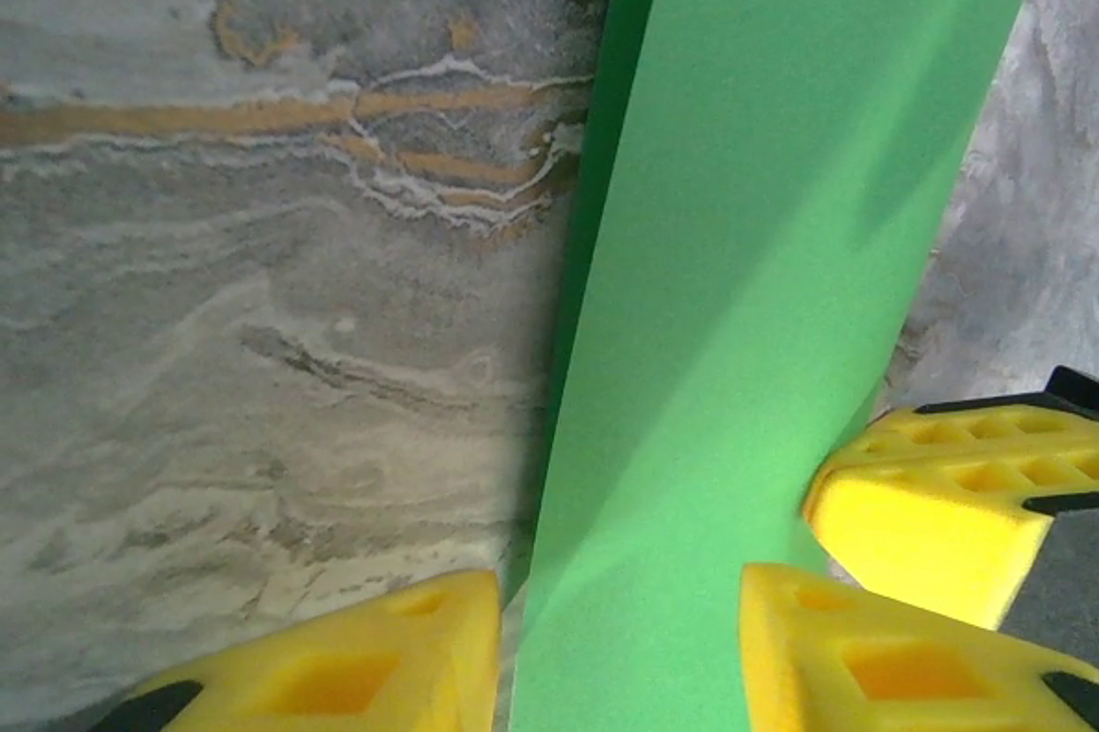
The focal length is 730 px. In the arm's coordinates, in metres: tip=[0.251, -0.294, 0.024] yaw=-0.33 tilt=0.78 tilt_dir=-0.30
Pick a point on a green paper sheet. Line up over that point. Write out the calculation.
Green paper sheet: pixel (829, 23)
Going straight down, the gripper lands at: (559, 564)
Error right in the image: about 0.049 m
Error up in the image: about 0.067 m
Image right, in the arm's axes = (cos(yaw), sin(yaw)) = (cos(-0.33), sin(-0.33)) = (0.946, -0.324)
Image up, in the arm's axes = (-sin(yaw), cos(yaw)) = (0.324, 0.946)
Move = error right * image right + error up * image up = 0.049 * (0.946, -0.324) + 0.067 * (0.324, 0.946) = (0.068, 0.048) m
New position = tip + move = (0.251, -0.294) + (0.068, 0.048) = (0.319, -0.246) m
Distance to move = sqrt(0.068^2 + 0.048^2) = 0.083 m
Lined up to begin with (within 0.02 m)? 0.083 >= 0.02, so no
